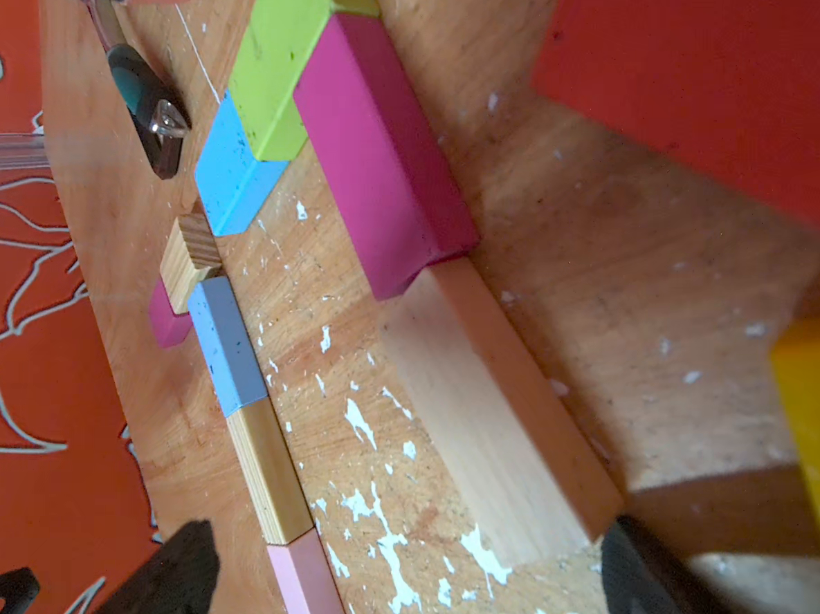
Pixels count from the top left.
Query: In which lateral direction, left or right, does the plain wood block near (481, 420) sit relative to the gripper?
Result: right
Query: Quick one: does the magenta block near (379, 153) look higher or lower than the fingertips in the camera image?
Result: higher
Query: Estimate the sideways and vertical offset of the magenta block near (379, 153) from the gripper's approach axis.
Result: 0.9cm left, 6.4cm up
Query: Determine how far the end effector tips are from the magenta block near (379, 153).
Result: 7.9cm
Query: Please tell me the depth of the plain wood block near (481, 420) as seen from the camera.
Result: 10.1cm
